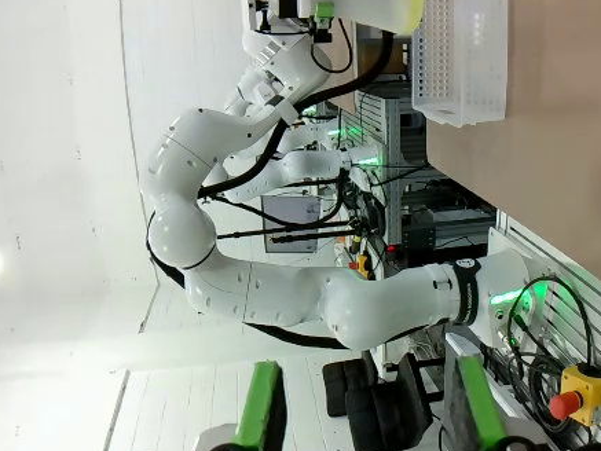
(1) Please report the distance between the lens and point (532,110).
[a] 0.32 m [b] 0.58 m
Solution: [b] 0.58 m
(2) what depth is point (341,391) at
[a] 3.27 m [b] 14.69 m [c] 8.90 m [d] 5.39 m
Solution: [a] 3.27 m
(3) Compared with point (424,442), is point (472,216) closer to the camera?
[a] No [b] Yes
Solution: [b] Yes
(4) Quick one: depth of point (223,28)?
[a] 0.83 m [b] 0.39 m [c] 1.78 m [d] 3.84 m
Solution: [d] 3.84 m
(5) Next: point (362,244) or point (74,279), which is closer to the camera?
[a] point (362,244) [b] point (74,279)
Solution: [a] point (362,244)
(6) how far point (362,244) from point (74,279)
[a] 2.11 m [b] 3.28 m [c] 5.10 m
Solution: [b] 3.28 m
